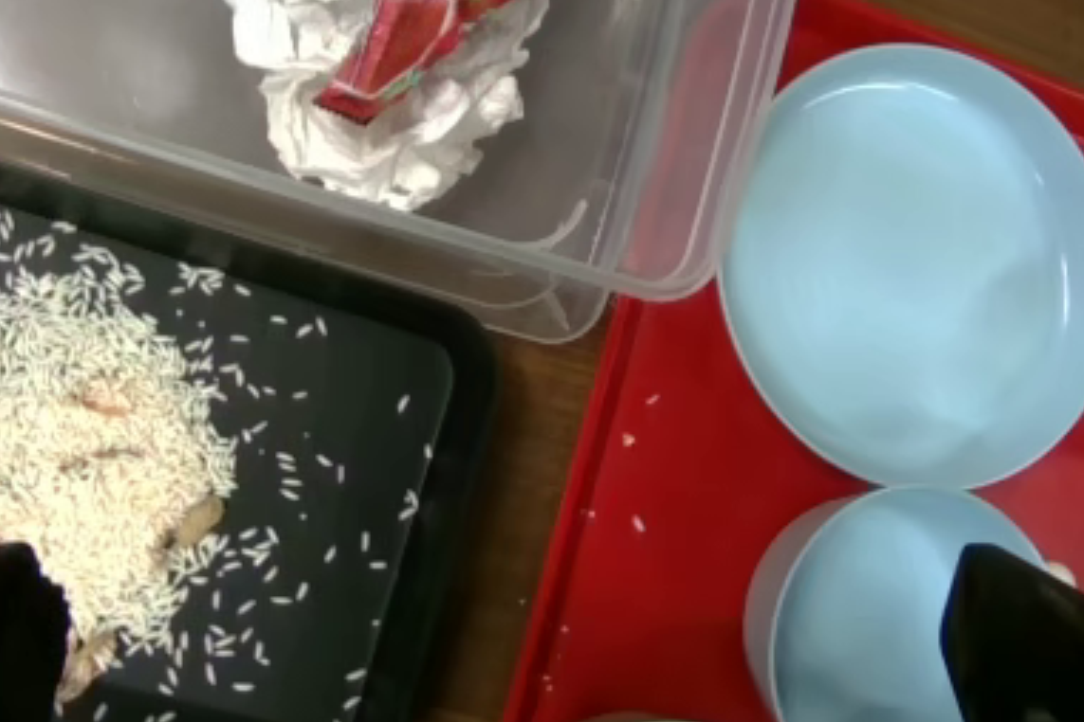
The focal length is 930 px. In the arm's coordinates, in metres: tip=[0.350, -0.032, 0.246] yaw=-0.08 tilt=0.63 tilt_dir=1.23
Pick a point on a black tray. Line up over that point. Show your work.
Black tray: at (419, 521)
Spot straight below the gripper: (373, 459)
Offset right in the image ≈ 0.018 m
Offset up in the image ≈ -0.023 m
Image right, in the arm's axes = (cos(yaw), sin(yaw)) = (cos(-0.08), sin(-0.08)) = (0.997, -0.080)
Image up, in the arm's axes = (-sin(yaw), cos(yaw)) = (0.080, 0.997)
Move = offset right × image right + offset up × image up = 0.018 × (0.997, -0.080) + (-0.023) × (0.080, 0.997) = (0.016, -0.024) m
Goal = tip + move = (0.350, -0.032) + (0.016, -0.024) = (0.366, -0.056) m
Length of the move = √(0.016² + (-0.024)²) = 0.029 m
Lined up already (within 0.02 m)? 0.029 ≥ 0.02, so no
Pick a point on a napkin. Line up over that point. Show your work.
Napkin: at (303, 24)
Spot straight below the gripper: (373, 459)
Offset right in the image ≈ -0.031 m
Offset up in the image ≈ 0.147 m
Image right, in the arm's axes = (cos(yaw), sin(yaw)) = (cos(-0.08), sin(-0.08)) = (0.997, -0.080)
Image up, in the arm's axes = (-sin(yaw), cos(yaw)) = (0.080, 0.997)
Move = offset right × image right + offset up × image up = -0.031 × (0.997, -0.080) + 0.147 × (0.080, 0.997) = (-0.019, 0.149) m
Goal = tip + move = (0.350, -0.032) + (-0.019, 0.149) = (0.331, 0.117) m
Length of the move = √((-0.019)² + 0.149²) = 0.150 m
Lined up already (within 0.02 m)? 0.150 ≥ 0.02, so no
